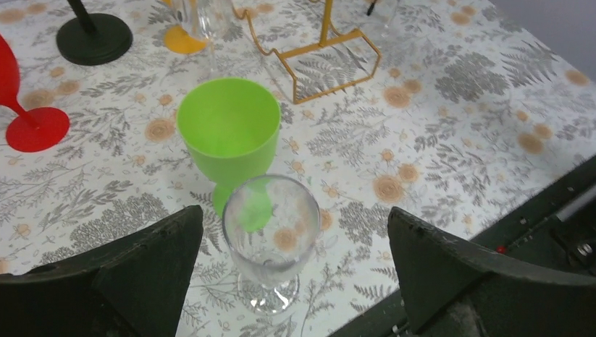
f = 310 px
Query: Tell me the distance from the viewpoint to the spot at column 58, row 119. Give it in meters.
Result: 0.425 meters
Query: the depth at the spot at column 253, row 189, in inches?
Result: 6.9 inches
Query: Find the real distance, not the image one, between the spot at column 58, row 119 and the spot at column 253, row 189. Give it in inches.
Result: 15.8 inches
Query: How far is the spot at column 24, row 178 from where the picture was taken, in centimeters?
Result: 38.1 centimeters
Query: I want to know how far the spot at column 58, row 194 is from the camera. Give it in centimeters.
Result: 37.6 centimeters
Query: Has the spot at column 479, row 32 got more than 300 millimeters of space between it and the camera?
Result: yes
